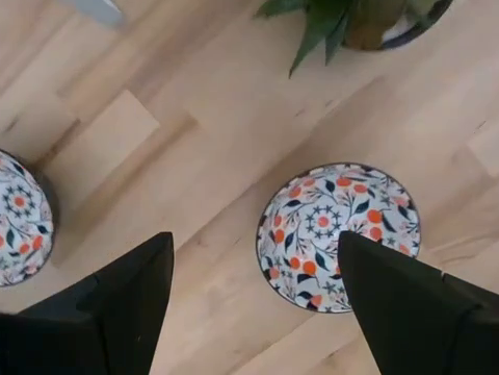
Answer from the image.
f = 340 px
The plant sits 6.0 in from the gripper's fingertips.
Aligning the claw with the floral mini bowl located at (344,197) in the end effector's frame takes 3.5 in to the right and 1.9 in down.
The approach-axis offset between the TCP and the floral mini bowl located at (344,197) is 6.7 in.
